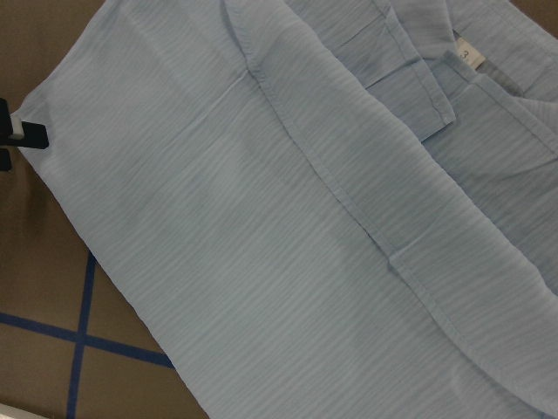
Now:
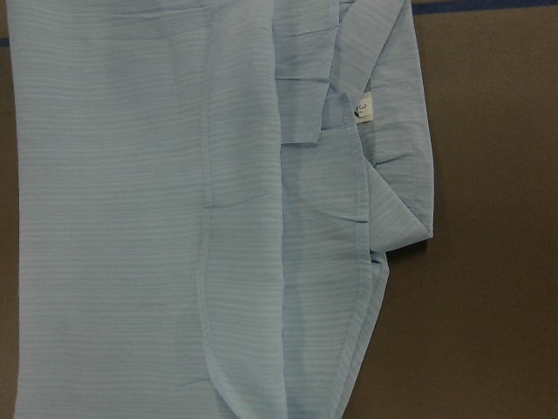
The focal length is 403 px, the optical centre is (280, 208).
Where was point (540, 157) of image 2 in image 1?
out of view
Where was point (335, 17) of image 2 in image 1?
out of view
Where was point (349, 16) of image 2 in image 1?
out of view
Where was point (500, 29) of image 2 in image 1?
out of view
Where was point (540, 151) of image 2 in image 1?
out of view
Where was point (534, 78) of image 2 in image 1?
out of view
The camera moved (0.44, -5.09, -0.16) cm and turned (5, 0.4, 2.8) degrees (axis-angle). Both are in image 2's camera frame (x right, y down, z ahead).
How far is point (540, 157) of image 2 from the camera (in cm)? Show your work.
In image 1: out of view, so can't triangulate
Estimated depth ≈ 29.4 cm
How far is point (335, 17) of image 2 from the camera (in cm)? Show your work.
In image 1: out of view, so can't triangulate
Estimated depth ≈ 33.5 cm
